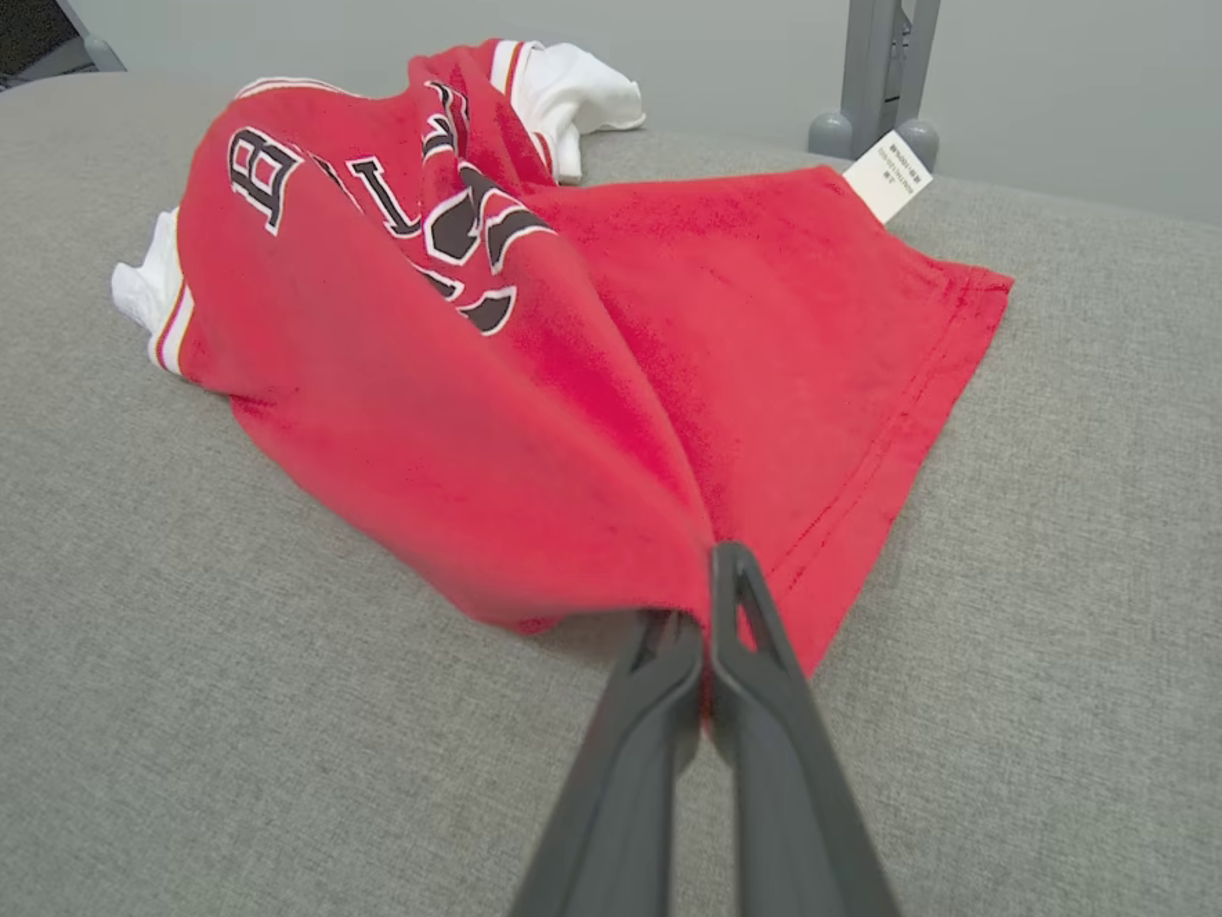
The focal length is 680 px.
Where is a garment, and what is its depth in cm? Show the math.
Pixel: (707, 357)
Edge pixels: (196, 152), (891, 519)
Apparent span = √((891 − 196)² + (519 − 152)²) = 786 px
Real span ≈ 26.2 cm
Distance from the camera = focal length × real span ÷ apparent span = 680 × 26.2 ÷ 786 = 22.7 cm
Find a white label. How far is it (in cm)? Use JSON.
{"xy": [885, 174], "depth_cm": 26.2}
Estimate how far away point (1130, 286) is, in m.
0.279
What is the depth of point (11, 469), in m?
0.247
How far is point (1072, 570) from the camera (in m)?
0.199
